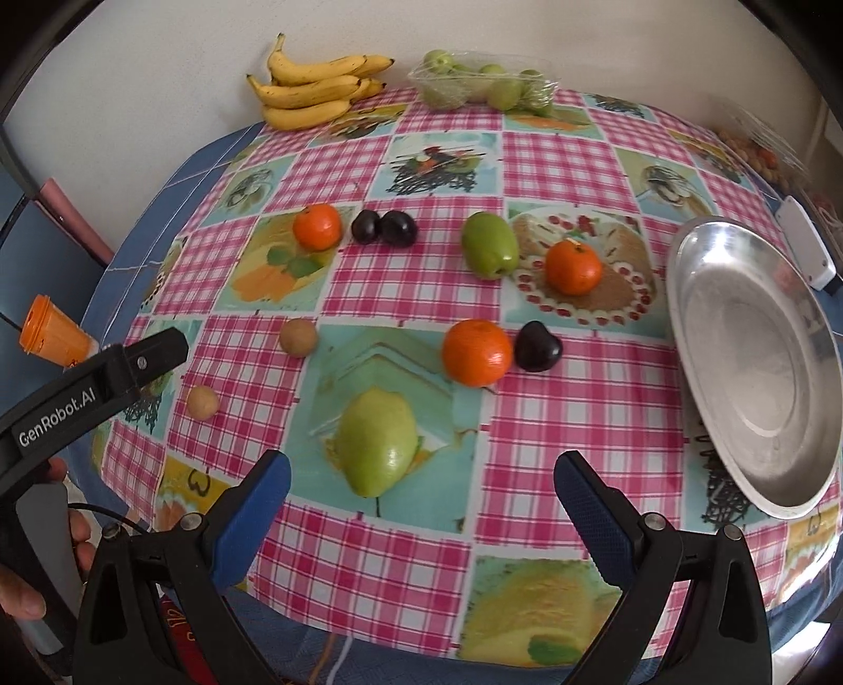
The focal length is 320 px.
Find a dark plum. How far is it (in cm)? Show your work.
Pixel: (537, 347)
Edge pixels: (517, 333), (554, 366)
Size in the image = √((554 − 517)² + (366 − 333)²) = 50 px
Real size ≈ 2.6 cm
Distance = focal length × real size ÷ size in the image = 320 × 2.6 ÷ 50 = 16.6 cm
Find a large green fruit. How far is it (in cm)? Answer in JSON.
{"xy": [377, 448], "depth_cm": 14.2}
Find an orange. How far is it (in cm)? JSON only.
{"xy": [477, 351], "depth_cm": 15.5}
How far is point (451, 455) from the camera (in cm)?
16.6
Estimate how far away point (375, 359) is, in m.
0.197
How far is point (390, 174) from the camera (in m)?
0.274
